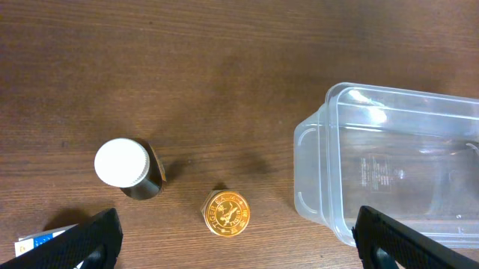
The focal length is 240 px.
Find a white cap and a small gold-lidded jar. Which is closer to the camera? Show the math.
White cap: pixel (122, 159), depth ≈ 14.8 cm
Small gold-lidded jar: pixel (225, 208), depth ≈ 21.1 cm
Compare the depths: 14.8 < 21.1
Answer: white cap
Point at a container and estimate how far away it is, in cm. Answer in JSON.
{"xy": [386, 142], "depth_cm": 32.0}
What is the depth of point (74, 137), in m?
0.247
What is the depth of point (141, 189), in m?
0.176
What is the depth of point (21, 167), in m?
0.232
